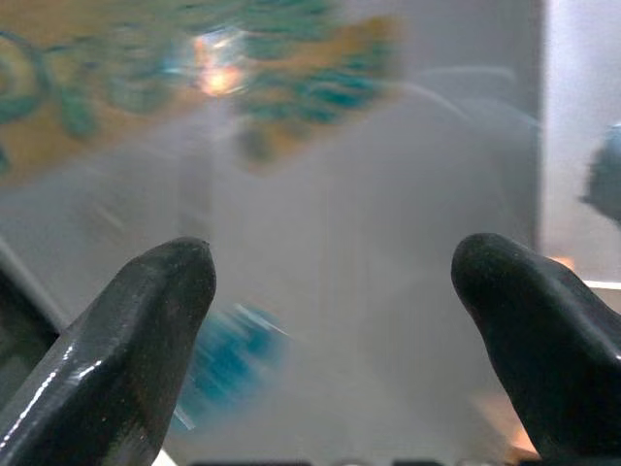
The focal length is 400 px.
What is the distance between the camera and point (586, 341)? 6.0 centimetres.
Range to point (33, 383)? 5.6 centimetres.
What distance is point (551, 412) from the camera at? 6.8 centimetres.
Please tell me the depth of point (170, 361) as seen from the camera. 7.4 centimetres.
How far does the camera sit from point (563, 320)? 6.5 centimetres.
What is the depth value of point (576, 389)? 6.2 centimetres.
What distance separates point (509, 353) from the camera? 8.1 centimetres.
